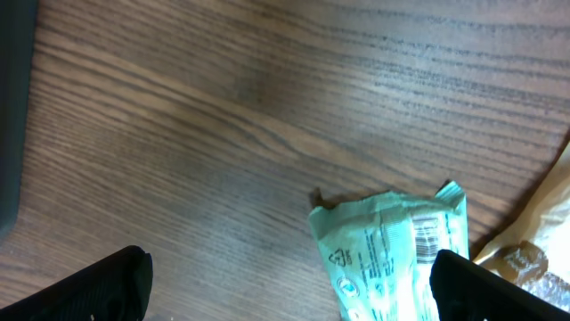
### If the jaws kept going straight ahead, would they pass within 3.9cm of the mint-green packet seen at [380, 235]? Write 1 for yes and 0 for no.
0

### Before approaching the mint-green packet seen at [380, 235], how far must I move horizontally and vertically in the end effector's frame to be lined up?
4.9cm right and 2.7cm down

